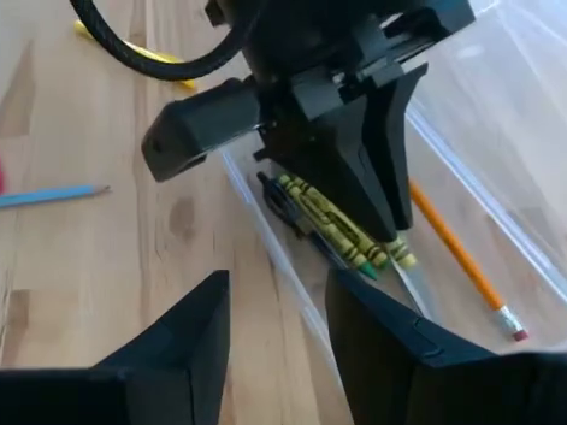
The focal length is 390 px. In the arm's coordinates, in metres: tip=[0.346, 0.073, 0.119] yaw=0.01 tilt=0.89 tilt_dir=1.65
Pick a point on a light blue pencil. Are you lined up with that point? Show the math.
Light blue pencil: at (52, 194)
Going straight down, the gripper lands at: (278, 367)
Error right in the image ≈ -0.154 m
Error up in the image ≈ 0.116 m
Image right, in the arm's axes = (cos(yaw), sin(yaw)) = (cos(0.01), sin(0.01)) = (1.000, 0.010)
Image up, in the arm's axes = (-sin(yaw), cos(yaw)) = (-0.010, 1.000)
Move = error right * image right + error up * image up = -0.154 * (1.000, 0.010) + 0.116 * (-0.010, 1.000) = (-0.155, 0.114) m
New position = tip + move = (0.346, 0.073) + (-0.155, 0.114) = (0.191, 0.187) m
Length of the move = sqrt((-0.155)^2 + 0.114^2) = 0.192 m
Lined up (within 0.02 m)? 0.192 >= 0.02, so no
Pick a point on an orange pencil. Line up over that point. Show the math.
Orange pencil: at (512, 324)
Going straight down, the gripper lands at: (278, 367)
Error right in the image ≈ 0.133 m
Error up in the image ≈ 0.021 m
Image right, in the arm's axes = (cos(yaw), sin(yaw)) = (cos(0.01), sin(0.01)) = (1.000, 0.010)
Image up, in the arm's axes = (-sin(yaw), cos(yaw)) = (-0.010, 1.000)
Move = error right * image right + error up * image up = 0.133 * (1.000, 0.010) + 0.021 * (-0.010, 1.000) = (0.133, 0.022) m
New position = tip + move = (0.346, 0.073) + (0.133, 0.022) = (0.479, 0.095) m
Length of the move = sqrt(0.133^2 + 0.022^2) = 0.135 m
Lined up already (within 0.02 m)? 0.135 >= 0.02, so no
